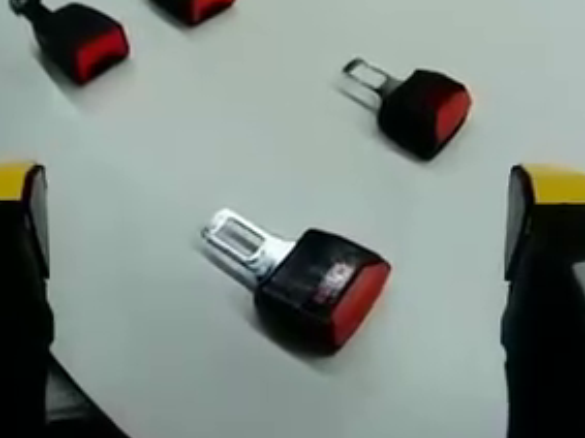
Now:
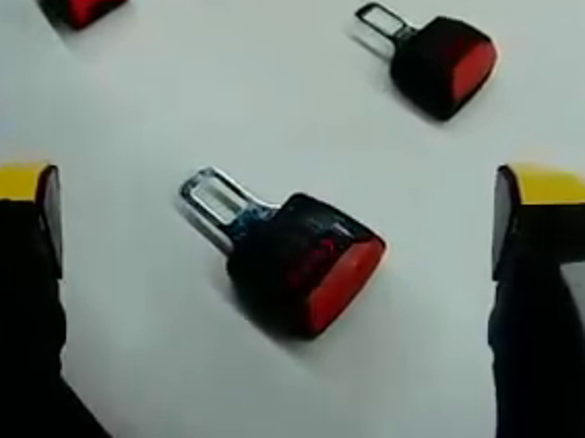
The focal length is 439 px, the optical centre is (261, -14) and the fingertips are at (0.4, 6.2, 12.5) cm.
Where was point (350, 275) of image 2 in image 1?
[363, 296]
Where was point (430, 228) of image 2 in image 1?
[427, 253]
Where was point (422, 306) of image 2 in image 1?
[427, 322]
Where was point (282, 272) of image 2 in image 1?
[306, 297]
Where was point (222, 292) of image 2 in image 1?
[247, 320]
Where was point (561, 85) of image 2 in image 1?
[530, 124]
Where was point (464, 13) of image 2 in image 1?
[438, 65]
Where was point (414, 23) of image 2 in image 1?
[397, 76]
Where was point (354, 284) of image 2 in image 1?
[366, 303]
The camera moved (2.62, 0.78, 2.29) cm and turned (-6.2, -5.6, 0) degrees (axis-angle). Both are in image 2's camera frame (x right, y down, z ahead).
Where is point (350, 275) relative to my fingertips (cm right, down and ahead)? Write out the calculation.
In image 1: (363, 296)
Lens distortion: too large to triangulate
Depth ≈ 13.2 cm
Right of the camera ≈ 3.2 cm
Down from the camera ≈ 10.6 cm
Offset = (right, down, depth) - fingertips = (3.2, 10.6, 13.2) - (0.4, 6.2, 12.5) = (2.8, 4.4, 0.7) cm
Between the fingers? no
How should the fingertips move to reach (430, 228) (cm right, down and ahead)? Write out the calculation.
In image 1: (427, 253)
Lens distortion: too large to triangulate
Depth ≈ 17.2 cm
Right of the camera ≈ 8.0 cm
Down from the camera ≈ 11.4 cm
Offset = (right, down, depth) - fingertips = (8.0, 11.4, 17.2) - (0.4, 6.2, 12.5) = (7.6, 5.2, 4.7) cm
Between the fingers? no
